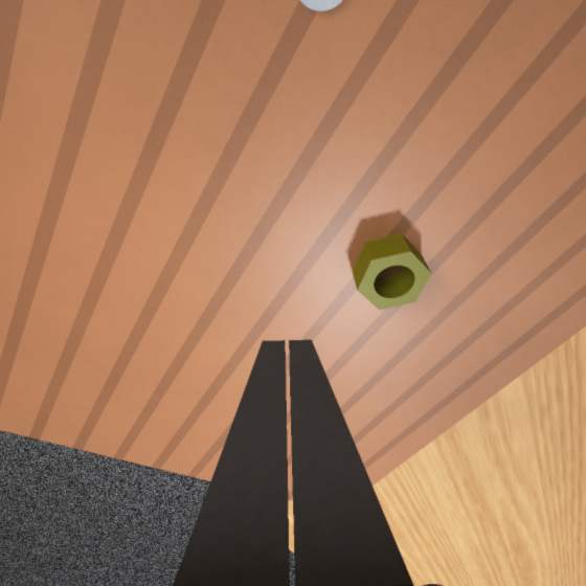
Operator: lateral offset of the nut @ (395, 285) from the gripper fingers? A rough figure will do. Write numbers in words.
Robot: right by six centimetres
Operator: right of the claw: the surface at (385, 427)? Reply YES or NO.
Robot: YES
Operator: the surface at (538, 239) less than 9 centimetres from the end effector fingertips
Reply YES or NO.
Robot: NO
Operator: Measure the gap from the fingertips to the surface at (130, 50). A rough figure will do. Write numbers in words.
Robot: thirteen centimetres
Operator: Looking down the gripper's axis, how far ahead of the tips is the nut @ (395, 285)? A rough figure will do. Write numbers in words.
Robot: ten centimetres
